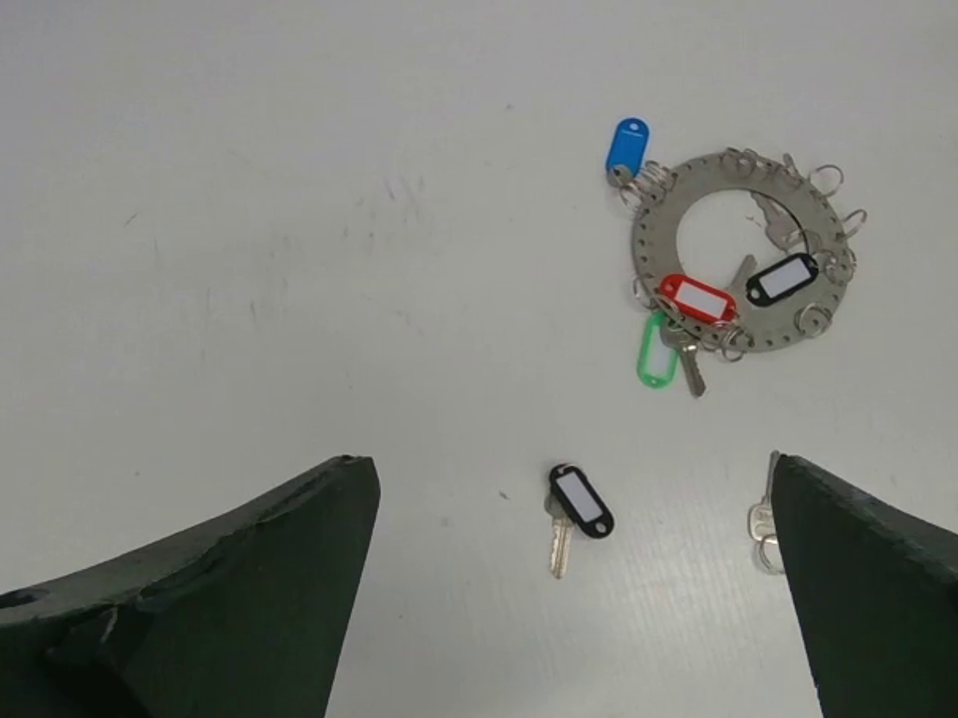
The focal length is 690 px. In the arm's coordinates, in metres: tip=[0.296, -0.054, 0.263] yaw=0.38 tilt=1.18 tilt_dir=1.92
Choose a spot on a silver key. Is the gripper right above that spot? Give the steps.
Silver key: at (565, 527)
Where the gripper would land: (546, 549)
Offset right in the image ≈ 0.011 m
Offset up in the image ≈ 0.013 m
Image right, in the arm's axes = (cos(yaw), sin(yaw)) = (cos(0.38), sin(0.38)) = (0.929, 0.371)
Image up, in the arm's axes = (-sin(yaw), cos(yaw)) = (-0.371, 0.929)
Move = offset right × image right + offset up × image up = 0.011 × (0.929, 0.371) + 0.013 × (-0.371, 0.929) = (0.005, 0.016) m
Target = tip + move = (0.296, -0.054) + (0.005, 0.016) = (0.301, -0.038) m
Length of the move = √(0.005² + 0.016²) = 0.017 m
Lined up (within 0.02 m)? 0.017 < 0.02, so yes
